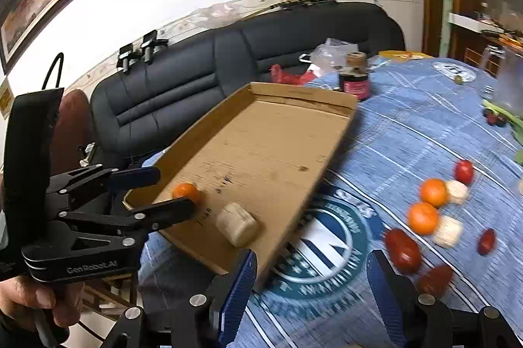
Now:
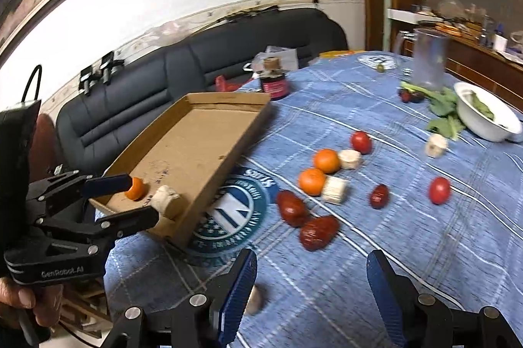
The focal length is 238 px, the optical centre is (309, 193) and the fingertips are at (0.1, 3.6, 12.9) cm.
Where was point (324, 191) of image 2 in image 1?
[438, 233]
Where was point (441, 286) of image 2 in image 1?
out of view
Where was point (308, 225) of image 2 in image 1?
[422, 276]
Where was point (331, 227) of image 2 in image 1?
[445, 278]
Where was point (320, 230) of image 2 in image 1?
[434, 283]
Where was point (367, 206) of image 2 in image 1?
[474, 252]
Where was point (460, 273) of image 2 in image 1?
out of view
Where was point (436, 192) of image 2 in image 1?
out of view
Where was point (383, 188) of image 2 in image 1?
[492, 234]
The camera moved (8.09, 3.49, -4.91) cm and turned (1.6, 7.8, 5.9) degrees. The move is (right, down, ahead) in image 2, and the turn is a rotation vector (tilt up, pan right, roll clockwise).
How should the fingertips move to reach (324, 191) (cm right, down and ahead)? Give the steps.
Same point in image 1: (438, 233)
Lens distortion: too large to triangulate
Depth by eye: about 25.7 cm
Right of the camera = (x - centre x) * depth / focal length = (324 - 309) * 25.7 / 238 = 1.6 cm
Down from the camera = (y - centre y) * depth / focal length = (191 - 193) * 25.7 / 238 = -0.2 cm
Offset = (right, down, depth) - fingertips = (1.6, -0.2, 25.7) - (0.1, 3.6, 12.9) = (1.5, -3.8, 12.8) cm
If I closed now, would that point be between the fingertips? no
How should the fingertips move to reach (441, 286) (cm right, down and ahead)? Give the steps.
Same point in image 1: out of view, so can't triangulate
Depth by eye: about 19.0 cm
Right of the camera: about 12.6 cm
Down from the camera: about 9.0 cm
Offset = (right, down, depth) - fingertips = (12.6, 9.0, 19.0) - (0.1, 3.6, 12.9) = (12.5, 5.4, 6.1) cm
If I closed now, would that point be between the fingertips? no
